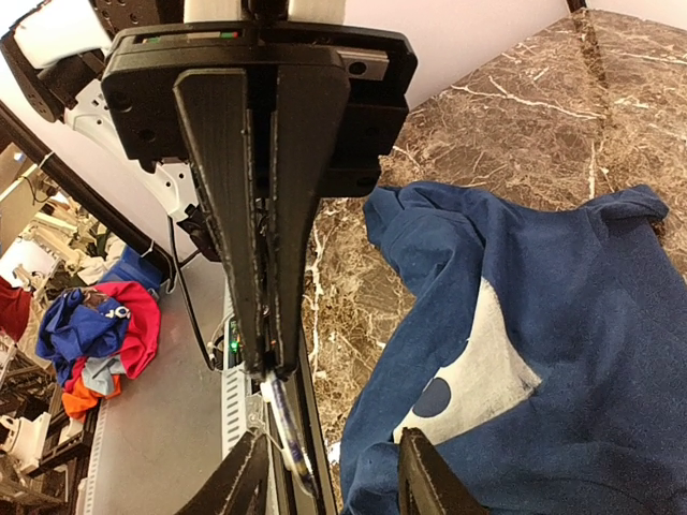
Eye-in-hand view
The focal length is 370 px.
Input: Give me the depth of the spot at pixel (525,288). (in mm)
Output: 240 mm.
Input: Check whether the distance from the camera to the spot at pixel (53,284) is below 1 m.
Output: Nope.
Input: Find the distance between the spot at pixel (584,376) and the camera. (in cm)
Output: 18.0 cm.
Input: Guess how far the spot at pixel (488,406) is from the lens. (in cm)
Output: 19.9 cm.
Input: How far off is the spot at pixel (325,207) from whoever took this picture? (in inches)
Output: 21.0 in.
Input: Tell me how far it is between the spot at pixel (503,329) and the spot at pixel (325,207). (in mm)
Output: 361 mm.
